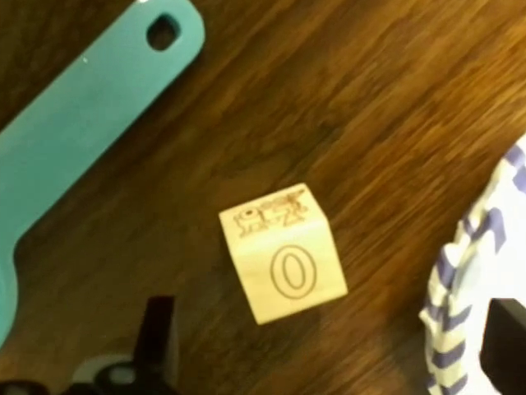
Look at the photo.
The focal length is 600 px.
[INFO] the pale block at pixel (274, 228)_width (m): 0.03
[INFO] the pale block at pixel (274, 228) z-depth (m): 0.19
